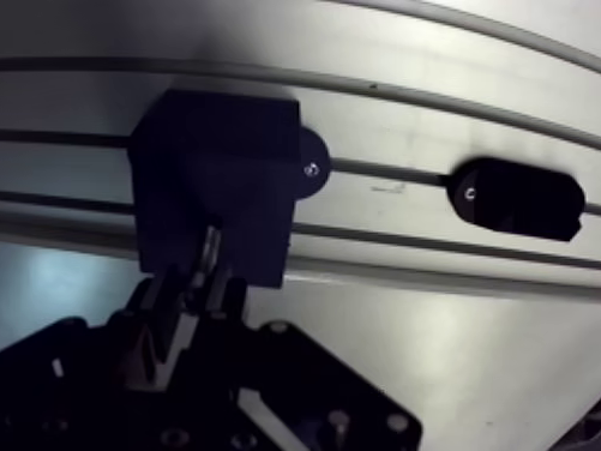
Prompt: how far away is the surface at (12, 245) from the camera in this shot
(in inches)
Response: Around 11.5 inches.

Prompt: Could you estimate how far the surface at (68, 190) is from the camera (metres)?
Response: I'd say 0.279 metres.

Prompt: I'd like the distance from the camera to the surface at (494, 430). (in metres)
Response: That's 0.452 metres.

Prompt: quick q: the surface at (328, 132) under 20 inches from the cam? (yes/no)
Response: yes

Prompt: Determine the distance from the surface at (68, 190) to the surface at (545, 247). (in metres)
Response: I'd say 0.342 metres.

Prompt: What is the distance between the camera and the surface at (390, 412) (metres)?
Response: The surface at (390, 412) sits about 0.096 metres away.

